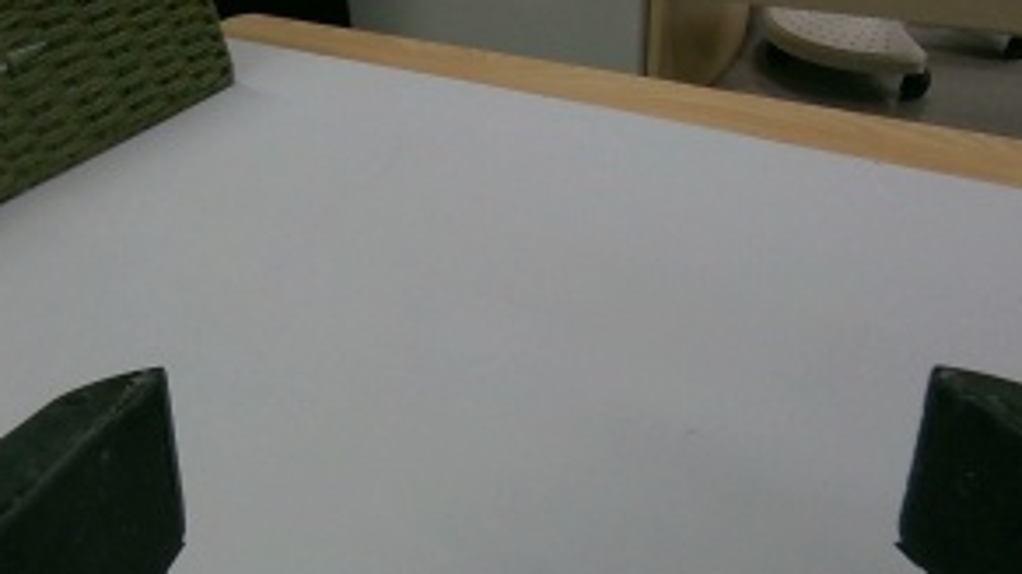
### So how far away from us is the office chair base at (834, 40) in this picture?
approx. 167.6 cm

